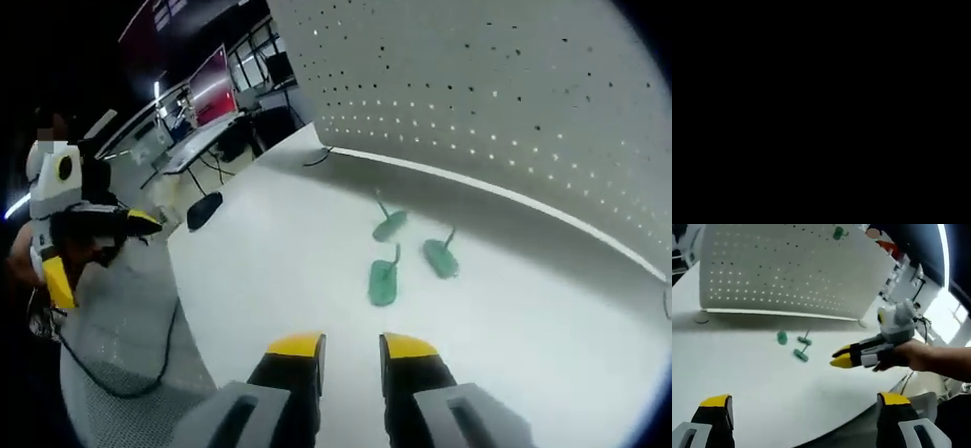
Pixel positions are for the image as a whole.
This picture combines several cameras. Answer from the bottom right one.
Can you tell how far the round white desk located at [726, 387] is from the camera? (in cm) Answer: about 19.1cm
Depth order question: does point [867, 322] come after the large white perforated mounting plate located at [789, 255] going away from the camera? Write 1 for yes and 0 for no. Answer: 1
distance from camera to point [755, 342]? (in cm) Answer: about 30.3cm
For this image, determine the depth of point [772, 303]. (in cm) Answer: about 38.7cm
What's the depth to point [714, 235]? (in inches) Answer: about 6.2in
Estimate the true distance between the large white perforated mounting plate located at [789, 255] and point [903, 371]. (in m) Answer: about 0.661m
